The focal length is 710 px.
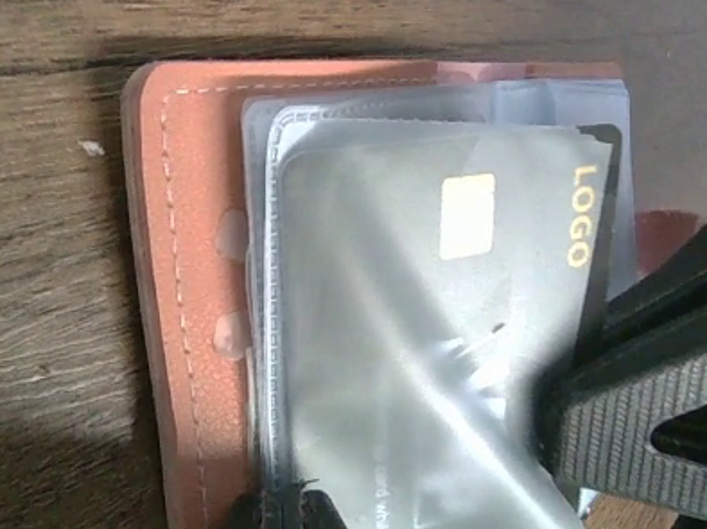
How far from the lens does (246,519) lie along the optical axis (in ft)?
0.268

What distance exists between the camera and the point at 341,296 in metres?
0.090

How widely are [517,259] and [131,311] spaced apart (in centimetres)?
5.3

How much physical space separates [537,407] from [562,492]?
17 mm

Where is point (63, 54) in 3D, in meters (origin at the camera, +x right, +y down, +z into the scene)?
(-0.031, -0.023, 0.074)

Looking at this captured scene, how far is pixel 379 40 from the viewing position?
11.8 centimetres

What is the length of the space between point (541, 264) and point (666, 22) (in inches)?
6.55

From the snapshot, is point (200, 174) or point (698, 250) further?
point (698, 250)

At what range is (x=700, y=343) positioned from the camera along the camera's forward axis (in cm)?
10.7

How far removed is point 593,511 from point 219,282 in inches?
6.51

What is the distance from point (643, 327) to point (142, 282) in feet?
0.268

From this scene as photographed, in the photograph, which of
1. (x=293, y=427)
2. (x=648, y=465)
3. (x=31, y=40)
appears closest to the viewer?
(x=31, y=40)

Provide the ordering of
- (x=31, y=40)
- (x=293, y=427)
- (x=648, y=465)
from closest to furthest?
(x=31, y=40) → (x=293, y=427) → (x=648, y=465)

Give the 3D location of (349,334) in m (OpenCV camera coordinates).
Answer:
(-0.001, 0.009, 0.091)

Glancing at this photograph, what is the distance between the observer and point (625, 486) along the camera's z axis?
0.112m

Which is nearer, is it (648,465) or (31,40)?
(31,40)

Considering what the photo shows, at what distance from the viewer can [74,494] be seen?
0.252 ft

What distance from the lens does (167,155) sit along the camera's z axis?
0.253ft

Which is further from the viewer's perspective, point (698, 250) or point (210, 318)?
point (698, 250)

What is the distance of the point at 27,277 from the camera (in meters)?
0.071

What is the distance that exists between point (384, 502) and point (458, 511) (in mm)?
13

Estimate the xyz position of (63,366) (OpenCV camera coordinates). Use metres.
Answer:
(-0.032, 0.011, 0.075)

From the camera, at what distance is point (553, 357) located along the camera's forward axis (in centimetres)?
10.9
